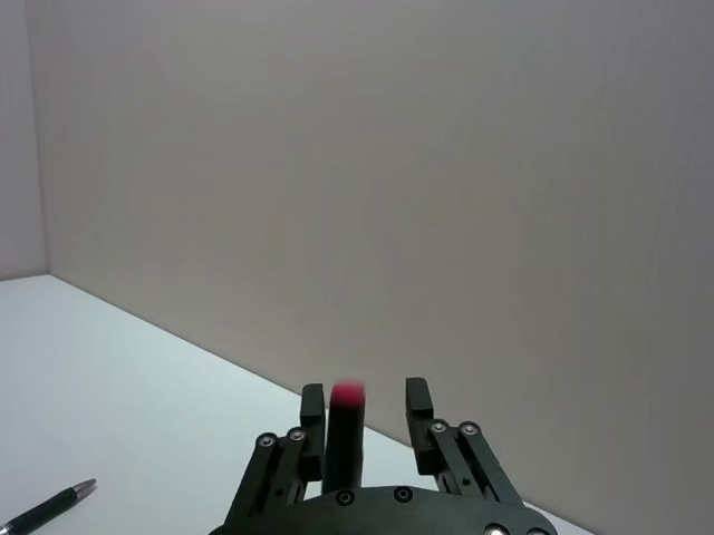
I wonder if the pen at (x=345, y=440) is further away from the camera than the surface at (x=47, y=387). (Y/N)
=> N
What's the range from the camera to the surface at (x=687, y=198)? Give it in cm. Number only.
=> 27.6
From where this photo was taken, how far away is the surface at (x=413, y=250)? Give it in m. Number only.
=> 0.385
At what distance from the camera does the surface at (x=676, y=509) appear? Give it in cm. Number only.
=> 31.2
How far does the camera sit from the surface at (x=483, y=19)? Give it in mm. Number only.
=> 319
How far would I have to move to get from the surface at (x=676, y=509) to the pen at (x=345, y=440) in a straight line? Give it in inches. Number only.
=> 12.2
